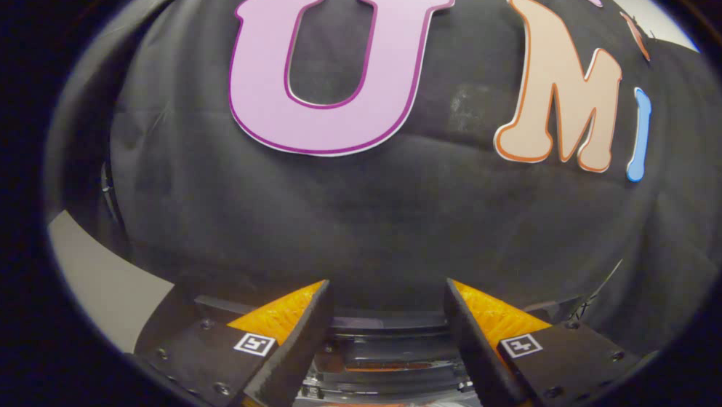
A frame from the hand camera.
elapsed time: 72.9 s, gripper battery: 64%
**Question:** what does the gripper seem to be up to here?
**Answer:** it looks like it's being used to place or pick up cut-out letters on a dark cloth.

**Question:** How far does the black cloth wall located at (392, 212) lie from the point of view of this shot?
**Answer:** 33.9 centimetres

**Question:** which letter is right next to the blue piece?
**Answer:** the peach-coloured m

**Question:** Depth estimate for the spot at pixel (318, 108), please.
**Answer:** 28.3 centimetres

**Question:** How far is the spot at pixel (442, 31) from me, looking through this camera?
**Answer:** 20.0 centimetres

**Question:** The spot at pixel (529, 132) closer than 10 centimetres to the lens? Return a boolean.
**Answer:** False

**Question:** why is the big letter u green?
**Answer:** it's not green, the u is light purple with a darker purple outline.

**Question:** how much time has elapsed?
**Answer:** 72.9 seconds have elapsed.

